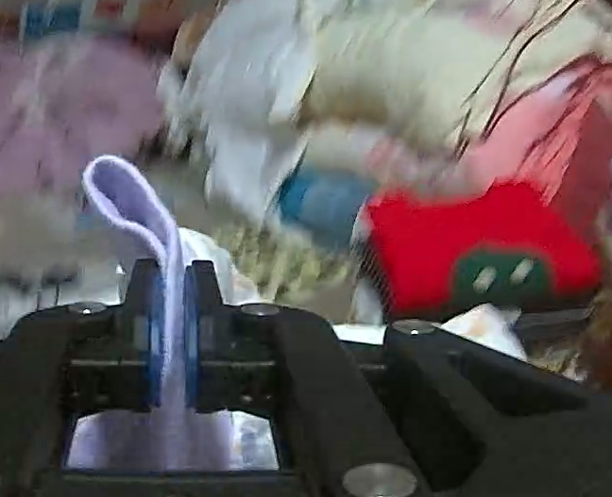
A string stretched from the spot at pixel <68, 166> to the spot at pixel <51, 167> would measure 4 centimeters.
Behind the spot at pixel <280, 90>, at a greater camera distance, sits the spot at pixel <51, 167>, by 29 centimeters.
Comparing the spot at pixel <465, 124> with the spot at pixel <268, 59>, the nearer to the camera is the spot at pixel <465, 124>.
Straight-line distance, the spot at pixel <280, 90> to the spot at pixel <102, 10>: 88 centimeters.
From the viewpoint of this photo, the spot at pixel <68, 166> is 141 centimeters away.
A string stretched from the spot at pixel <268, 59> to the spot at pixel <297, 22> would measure 8 centimeters.
